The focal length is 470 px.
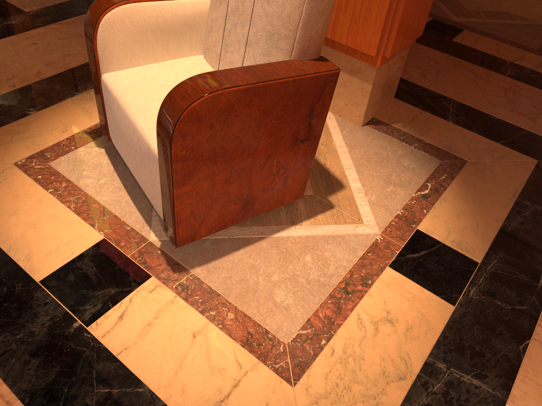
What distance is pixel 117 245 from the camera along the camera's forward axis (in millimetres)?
1566

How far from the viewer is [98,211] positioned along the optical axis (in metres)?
1.67

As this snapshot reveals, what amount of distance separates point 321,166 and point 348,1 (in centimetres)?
68

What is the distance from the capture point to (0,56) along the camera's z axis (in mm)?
2388

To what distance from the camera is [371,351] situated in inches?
53.8

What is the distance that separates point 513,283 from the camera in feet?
5.26

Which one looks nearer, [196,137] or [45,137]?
[196,137]

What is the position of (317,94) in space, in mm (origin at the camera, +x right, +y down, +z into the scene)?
(143, -276, 1445)

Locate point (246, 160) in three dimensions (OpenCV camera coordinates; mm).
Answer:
(-76, -72, 1449)

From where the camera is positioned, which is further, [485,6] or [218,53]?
[485,6]

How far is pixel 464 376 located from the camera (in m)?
1.33

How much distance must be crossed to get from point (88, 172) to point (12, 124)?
0.48m

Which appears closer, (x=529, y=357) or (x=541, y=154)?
(x=529, y=357)

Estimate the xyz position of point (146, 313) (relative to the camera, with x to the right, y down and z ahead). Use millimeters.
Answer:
(-367, 383, 1387)

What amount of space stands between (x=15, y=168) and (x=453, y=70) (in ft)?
7.71

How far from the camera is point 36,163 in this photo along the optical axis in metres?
1.83

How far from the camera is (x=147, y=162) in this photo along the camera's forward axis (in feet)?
4.82

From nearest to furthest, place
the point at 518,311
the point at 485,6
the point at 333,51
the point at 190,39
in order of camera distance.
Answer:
the point at 518,311, the point at 190,39, the point at 333,51, the point at 485,6

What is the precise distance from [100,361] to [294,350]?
1.75ft

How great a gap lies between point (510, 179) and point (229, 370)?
58.1 inches

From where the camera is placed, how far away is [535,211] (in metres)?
1.89

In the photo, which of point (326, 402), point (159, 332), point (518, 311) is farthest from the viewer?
point (518, 311)

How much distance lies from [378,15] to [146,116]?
1003 mm
